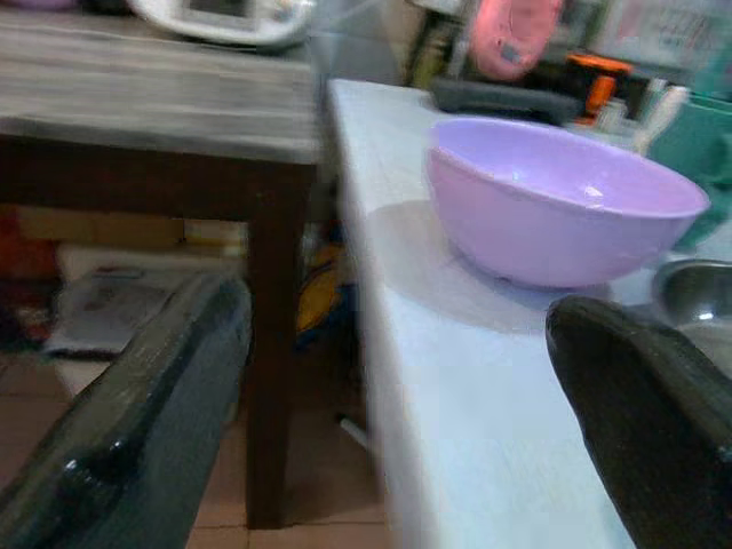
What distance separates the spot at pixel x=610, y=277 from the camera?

22.7 centimeters

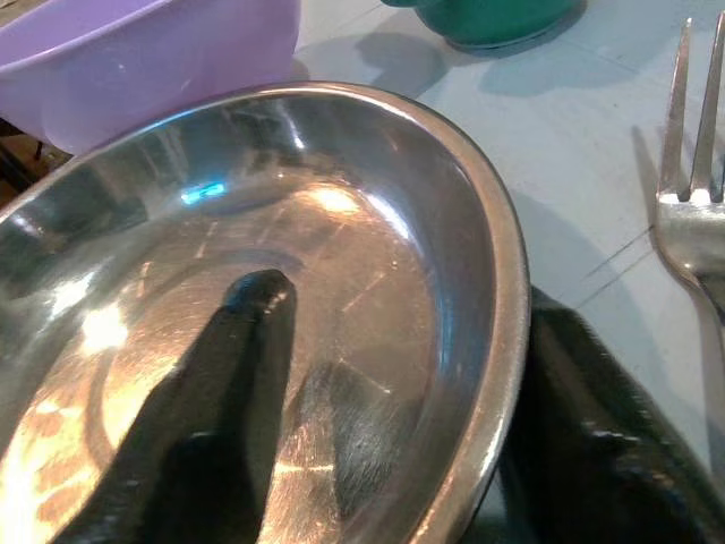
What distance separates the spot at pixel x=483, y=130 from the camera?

15.2 centimeters

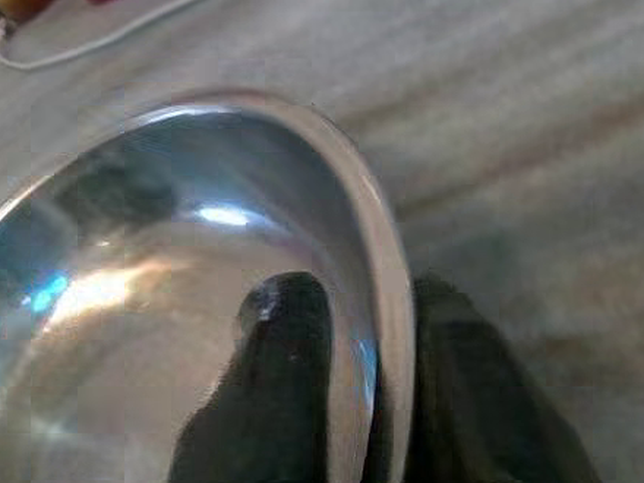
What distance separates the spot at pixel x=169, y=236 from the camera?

16.8 centimeters

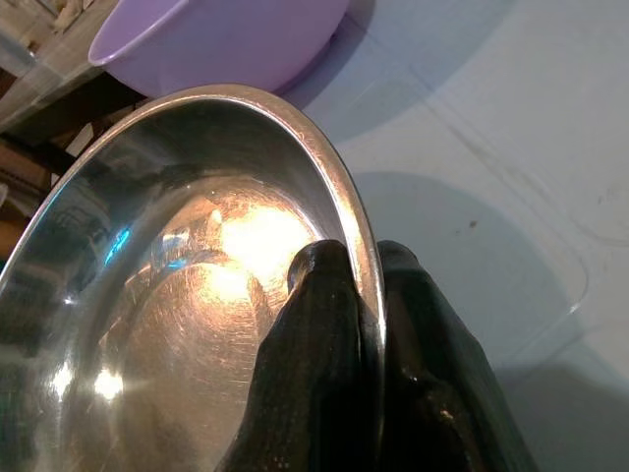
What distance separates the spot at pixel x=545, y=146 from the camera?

12.4 centimeters

